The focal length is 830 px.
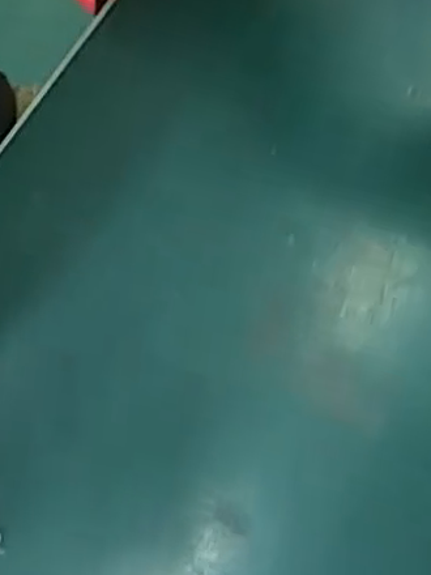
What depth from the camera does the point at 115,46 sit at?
0.34 metres

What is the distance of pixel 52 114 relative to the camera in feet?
1.10

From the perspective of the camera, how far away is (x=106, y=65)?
342mm

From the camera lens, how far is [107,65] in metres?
0.34
